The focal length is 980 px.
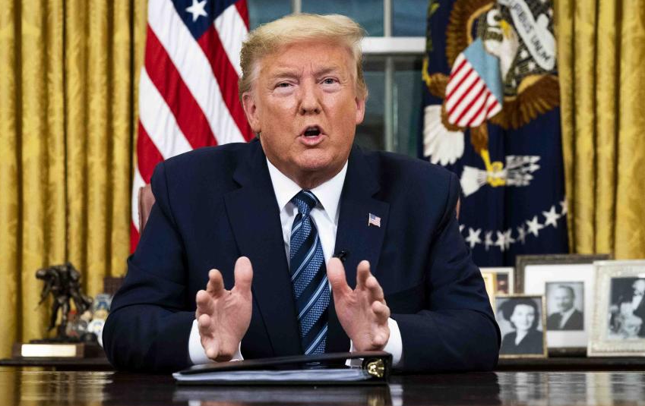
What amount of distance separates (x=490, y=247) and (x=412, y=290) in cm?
187

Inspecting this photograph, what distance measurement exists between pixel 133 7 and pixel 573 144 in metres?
1.94

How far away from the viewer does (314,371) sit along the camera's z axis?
128cm

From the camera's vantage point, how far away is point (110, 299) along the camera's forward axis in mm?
3740

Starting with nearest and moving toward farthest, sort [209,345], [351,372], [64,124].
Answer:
[351,372]
[209,345]
[64,124]

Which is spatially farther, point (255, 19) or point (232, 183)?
point (255, 19)

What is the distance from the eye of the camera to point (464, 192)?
3.92 metres

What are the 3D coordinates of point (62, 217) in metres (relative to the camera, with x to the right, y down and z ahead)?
(-1.07, 0.06, 4.05)

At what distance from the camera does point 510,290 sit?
373cm

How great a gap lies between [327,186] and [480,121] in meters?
1.82

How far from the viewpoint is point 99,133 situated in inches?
160

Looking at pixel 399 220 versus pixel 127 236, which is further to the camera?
pixel 127 236

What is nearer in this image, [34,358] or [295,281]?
[295,281]

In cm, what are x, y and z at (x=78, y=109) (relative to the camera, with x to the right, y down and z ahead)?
(-102, -39, 409)

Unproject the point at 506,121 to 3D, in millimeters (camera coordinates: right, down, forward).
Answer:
(742, -331, 3951)

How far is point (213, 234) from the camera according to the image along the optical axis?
2.13 metres

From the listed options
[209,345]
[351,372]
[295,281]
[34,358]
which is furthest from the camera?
[34,358]

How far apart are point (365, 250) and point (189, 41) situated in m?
2.16

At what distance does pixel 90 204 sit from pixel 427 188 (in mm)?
2215

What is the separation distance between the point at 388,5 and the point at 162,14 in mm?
1053

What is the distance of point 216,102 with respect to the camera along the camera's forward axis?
3.99 meters

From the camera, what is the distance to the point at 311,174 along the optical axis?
220 cm

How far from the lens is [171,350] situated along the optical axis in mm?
1817
